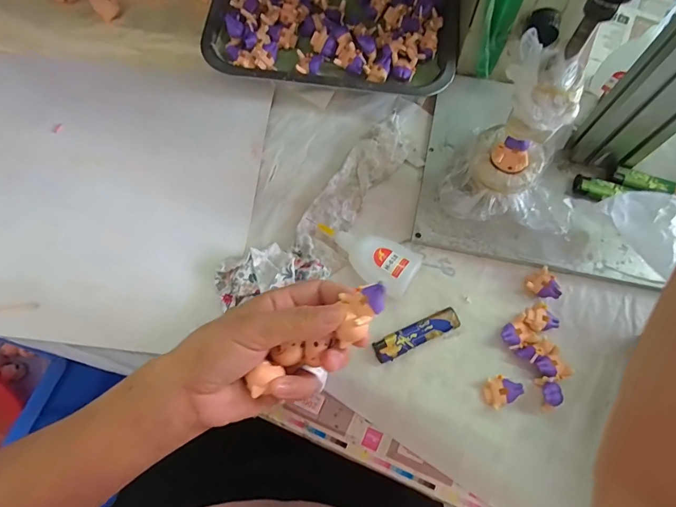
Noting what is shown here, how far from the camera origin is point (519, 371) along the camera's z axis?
34.5cm

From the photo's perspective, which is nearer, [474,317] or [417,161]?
[474,317]

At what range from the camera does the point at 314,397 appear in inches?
13.71

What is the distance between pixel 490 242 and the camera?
1.234ft

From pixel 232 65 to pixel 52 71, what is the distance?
7.89 inches

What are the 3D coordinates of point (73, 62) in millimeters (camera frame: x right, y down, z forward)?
(-284, -207, 455)

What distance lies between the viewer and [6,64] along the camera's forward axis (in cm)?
45.9

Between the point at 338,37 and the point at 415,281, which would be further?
the point at 338,37

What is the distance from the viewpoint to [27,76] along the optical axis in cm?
45.5

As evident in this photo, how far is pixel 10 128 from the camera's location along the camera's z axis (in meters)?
0.438

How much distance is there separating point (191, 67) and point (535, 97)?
0.366 m

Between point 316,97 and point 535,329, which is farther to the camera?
point 316,97

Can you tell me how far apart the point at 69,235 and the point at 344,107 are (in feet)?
1.000

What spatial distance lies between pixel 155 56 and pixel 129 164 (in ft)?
0.422

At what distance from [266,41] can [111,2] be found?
0.612 ft

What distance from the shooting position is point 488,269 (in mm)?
376

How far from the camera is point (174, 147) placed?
1.421 feet

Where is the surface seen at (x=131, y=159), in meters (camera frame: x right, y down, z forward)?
(-0.210, -0.097, 0.426)

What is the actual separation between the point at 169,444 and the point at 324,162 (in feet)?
0.923

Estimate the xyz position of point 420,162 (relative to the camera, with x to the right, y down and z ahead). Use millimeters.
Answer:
(87, -94, 411)

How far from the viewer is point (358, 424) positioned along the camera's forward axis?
343 mm
